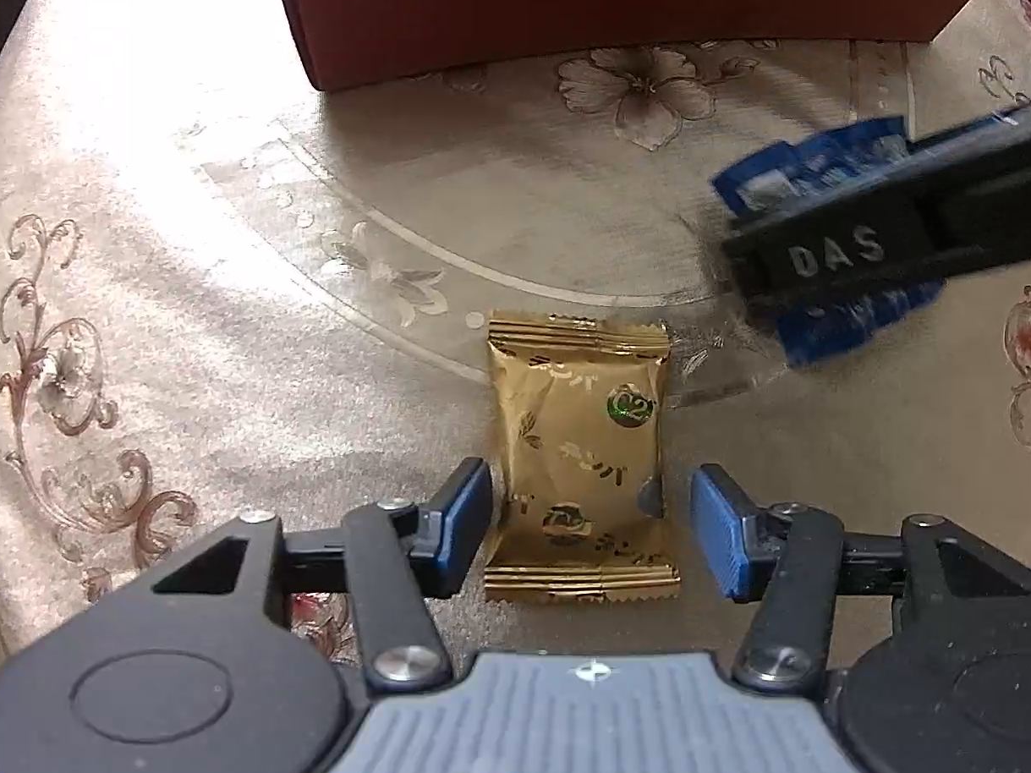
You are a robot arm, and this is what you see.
**Sliding the gold packet at 578,386 away from the blue packet at 781,172? Push it left or right, as the camera sees it?
(a) right
(b) left**
(b) left

**If I add a logo on one half, which half makes it overlap the blue packet at 781,172, left or right?
(a) left
(b) right**
(b) right

**In a NumPy image array indexed as img[row, col] with row 0 at the top, is the row index of the blue packet at 781,172 larger than that of the gold packet at 578,386?
(a) yes
(b) no**
(b) no

